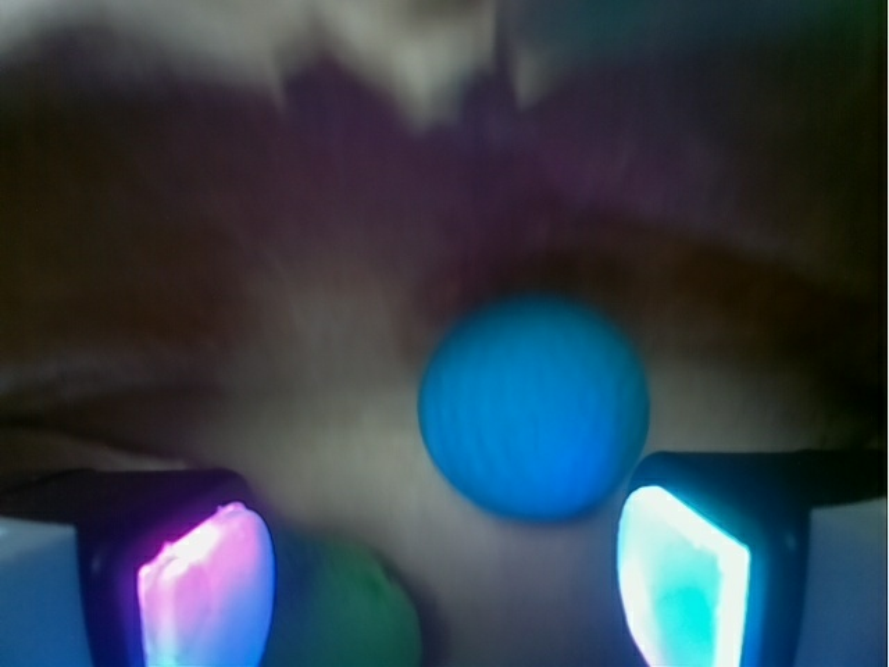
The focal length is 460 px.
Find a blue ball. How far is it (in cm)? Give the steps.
Position in the image: (532, 406)
Endpoints: (446, 336), (621, 476)
Span in pixels = sqrt((621 - 446)**2 + (476 - 336)**2) = 224 px
True span ~ 3.7 cm
Distance = focal length * true span / span in pixels = 460 * 3.7 / 224 = 7.6 cm
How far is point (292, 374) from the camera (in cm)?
10.9
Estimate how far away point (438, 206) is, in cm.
8.1
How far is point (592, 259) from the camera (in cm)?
8.8
